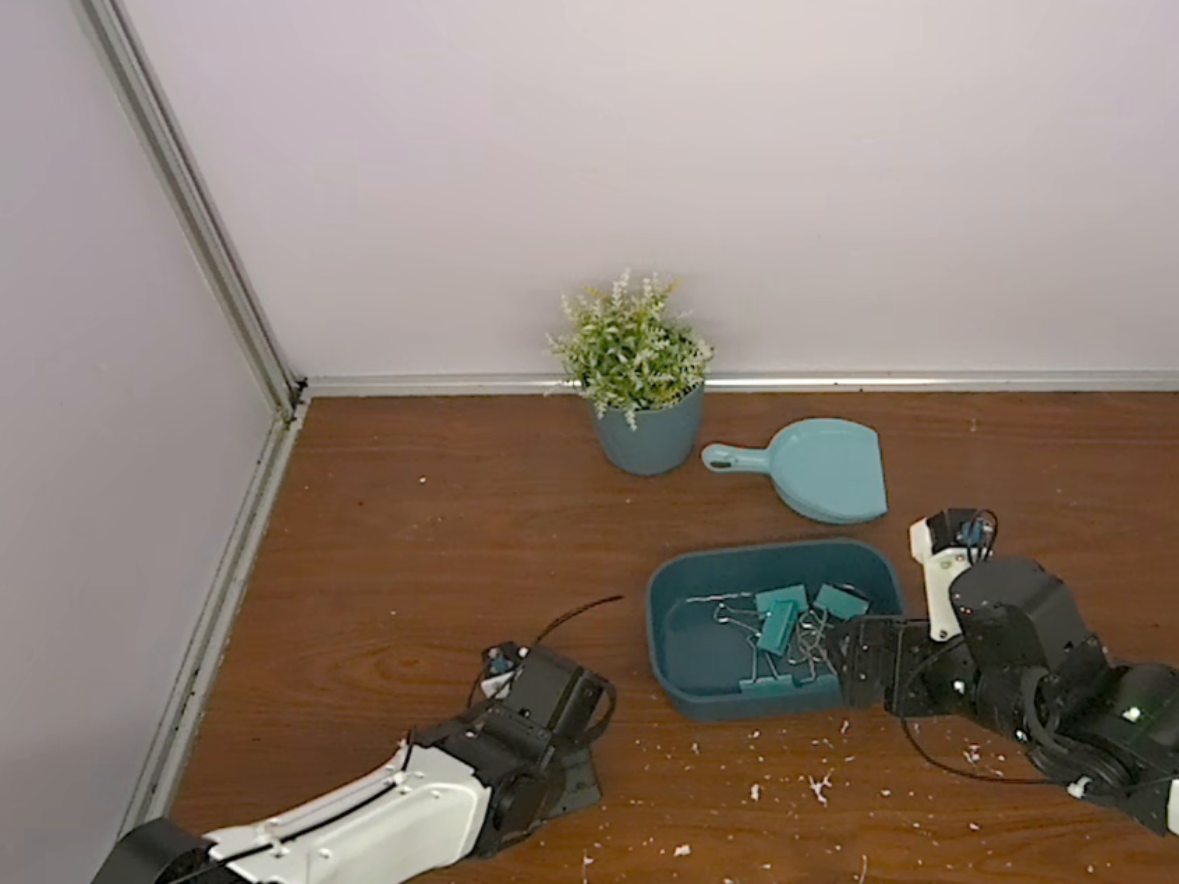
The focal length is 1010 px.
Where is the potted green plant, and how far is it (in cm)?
(627, 346), 102.9 cm
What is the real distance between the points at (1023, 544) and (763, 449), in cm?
30.1
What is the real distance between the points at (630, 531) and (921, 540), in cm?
44.0
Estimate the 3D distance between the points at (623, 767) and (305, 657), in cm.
34.8
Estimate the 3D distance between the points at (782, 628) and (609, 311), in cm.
36.7
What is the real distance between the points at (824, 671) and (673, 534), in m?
0.235
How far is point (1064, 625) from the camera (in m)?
0.588
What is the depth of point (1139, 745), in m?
0.545
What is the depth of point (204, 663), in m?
1.047
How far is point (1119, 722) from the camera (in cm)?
55.9
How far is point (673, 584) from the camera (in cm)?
98.5
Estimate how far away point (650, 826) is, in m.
0.888
